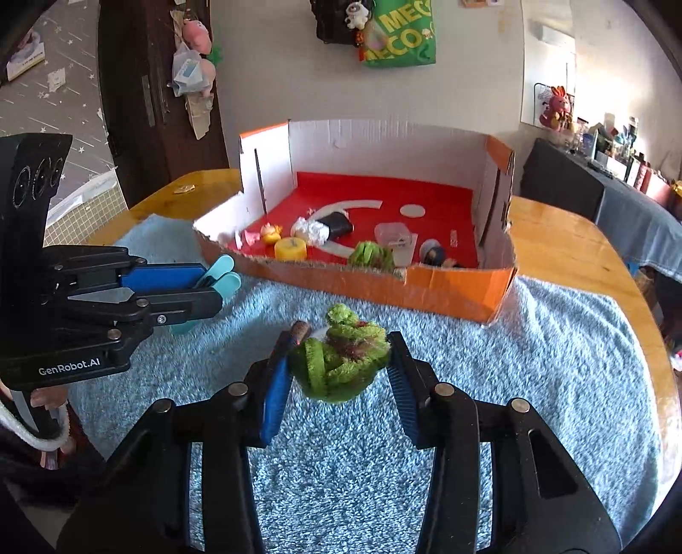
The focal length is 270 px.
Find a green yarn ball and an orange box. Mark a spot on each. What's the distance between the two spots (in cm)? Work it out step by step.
Green yarn ball: pixel (341, 362), depth: about 10.2 cm
Orange box: pixel (448, 290), depth: about 14.9 cm
Gap across the image: about 7.0 cm
Depth gap = 14.9 - 10.2 = 4.7 cm
Straight-line distance = sqrt(gap across the image^2 + depth gap^2) = sqrt(7.0^2 + 4.7^2) = 8.4 cm
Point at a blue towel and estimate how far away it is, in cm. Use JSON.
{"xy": [533, 341], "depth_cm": 14.4}
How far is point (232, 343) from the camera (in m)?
0.170
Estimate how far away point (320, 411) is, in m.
0.131
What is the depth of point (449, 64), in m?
0.741
